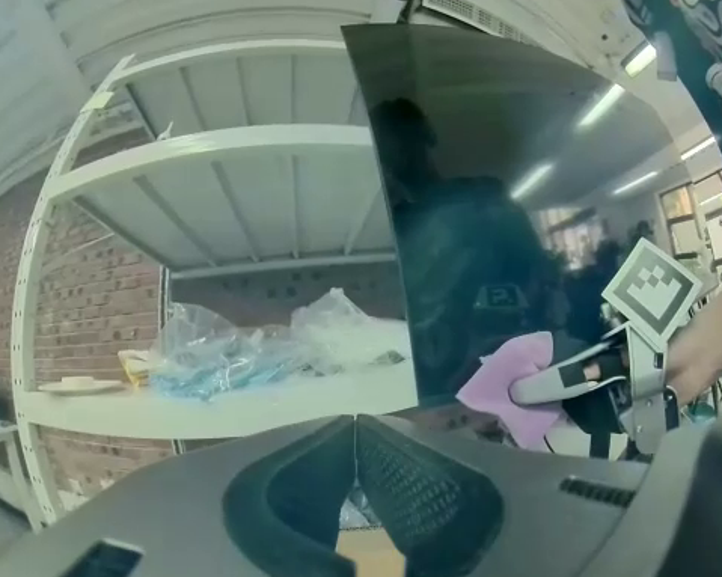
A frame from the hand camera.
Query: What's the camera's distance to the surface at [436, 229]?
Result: about 279 millimetres
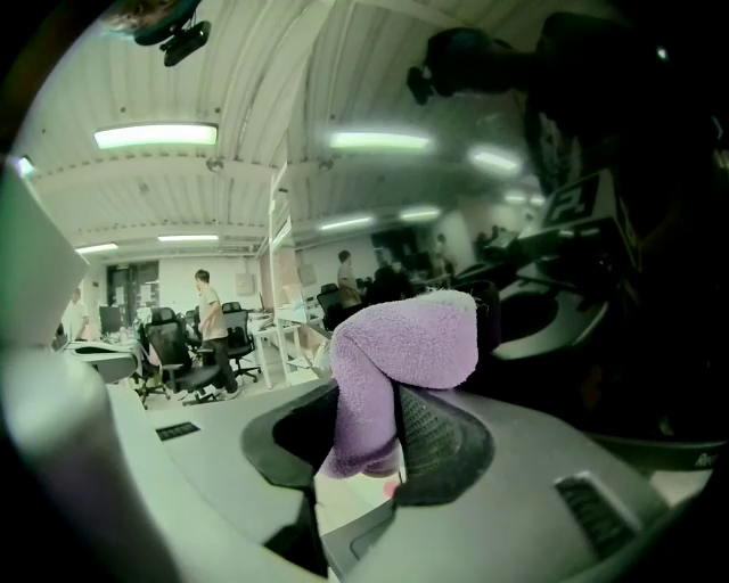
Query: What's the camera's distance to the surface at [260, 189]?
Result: about 2553 millimetres
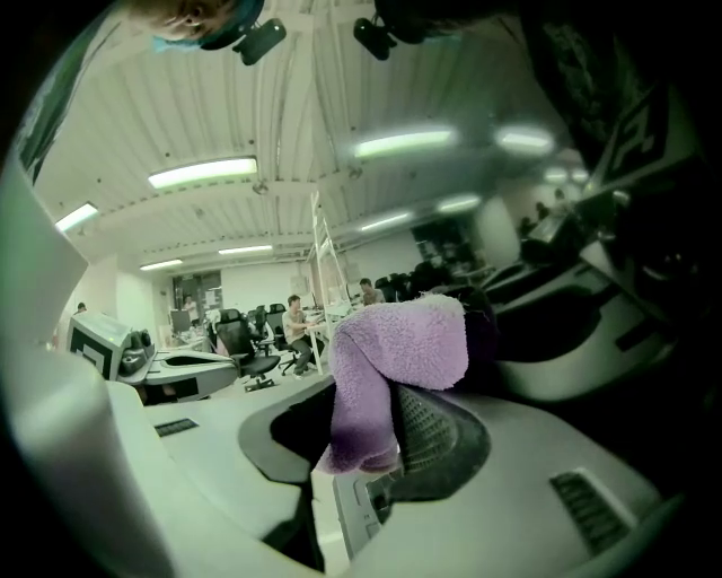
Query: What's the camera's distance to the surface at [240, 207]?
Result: about 2759 millimetres
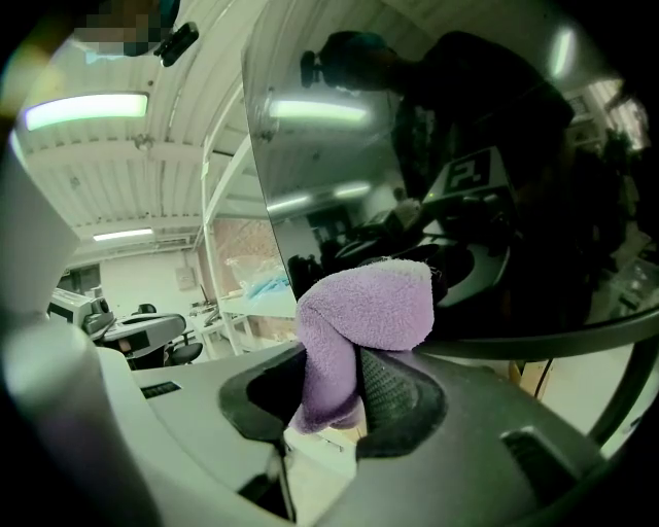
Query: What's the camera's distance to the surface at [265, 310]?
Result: about 327 millimetres
